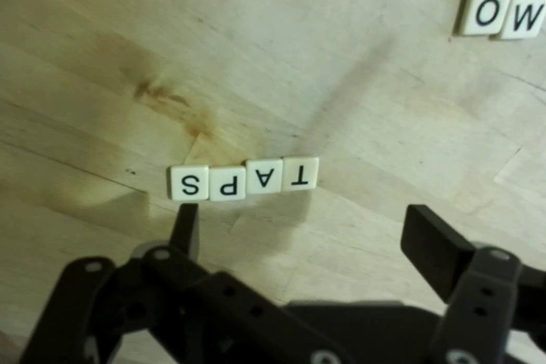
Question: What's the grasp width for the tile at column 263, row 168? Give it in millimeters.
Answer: 18 millimetres

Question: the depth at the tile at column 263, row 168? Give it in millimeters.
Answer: 192 millimetres

